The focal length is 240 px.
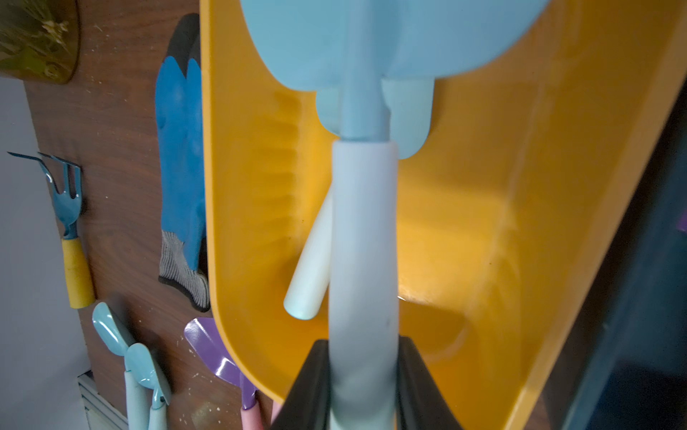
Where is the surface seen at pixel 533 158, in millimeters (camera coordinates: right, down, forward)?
(91, -27, 121)

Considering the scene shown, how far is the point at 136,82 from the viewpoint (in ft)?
0.80

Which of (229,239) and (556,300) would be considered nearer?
(556,300)

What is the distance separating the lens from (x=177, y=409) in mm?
318

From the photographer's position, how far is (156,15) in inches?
8.59

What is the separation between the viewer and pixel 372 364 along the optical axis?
63 mm

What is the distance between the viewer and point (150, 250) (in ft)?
0.93

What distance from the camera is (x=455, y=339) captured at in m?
0.15

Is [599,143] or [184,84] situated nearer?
[599,143]

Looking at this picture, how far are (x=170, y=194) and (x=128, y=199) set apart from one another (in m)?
0.11

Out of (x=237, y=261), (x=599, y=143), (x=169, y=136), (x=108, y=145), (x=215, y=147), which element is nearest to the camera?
(x=599, y=143)

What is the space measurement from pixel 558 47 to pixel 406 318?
0.16 meters

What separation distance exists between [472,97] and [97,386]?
2.200ft

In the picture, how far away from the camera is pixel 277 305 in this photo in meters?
0.17

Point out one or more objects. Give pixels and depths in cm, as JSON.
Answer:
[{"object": "yellow bin", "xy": [501, 186], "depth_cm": 13.2}, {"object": "binned aqua shovel", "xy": [308, 275], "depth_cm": 15.4}]

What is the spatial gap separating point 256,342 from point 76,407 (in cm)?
61.8

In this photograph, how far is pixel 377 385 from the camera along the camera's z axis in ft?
0.22

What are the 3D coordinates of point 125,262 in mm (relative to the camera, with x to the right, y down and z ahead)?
(-291, 56, 309)
